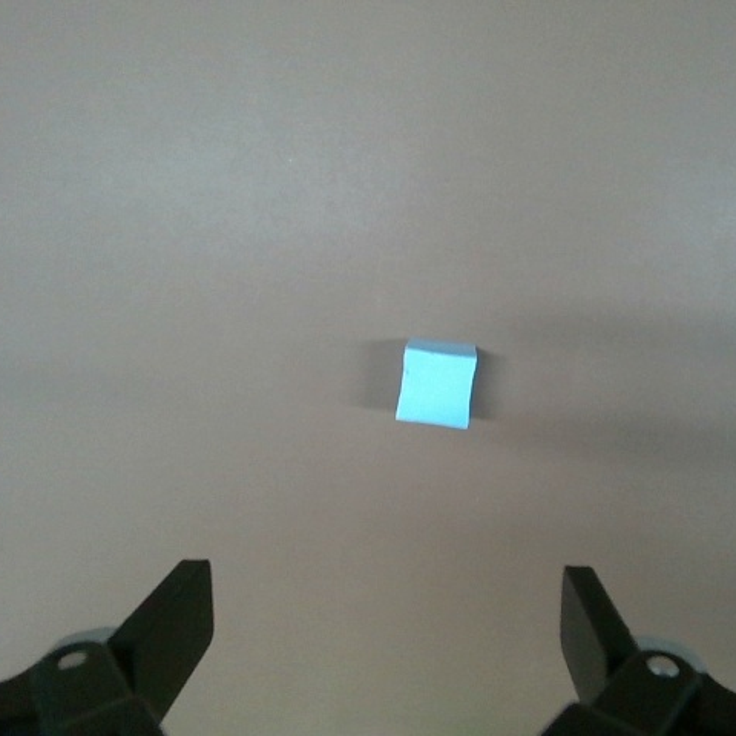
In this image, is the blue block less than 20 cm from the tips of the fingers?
no
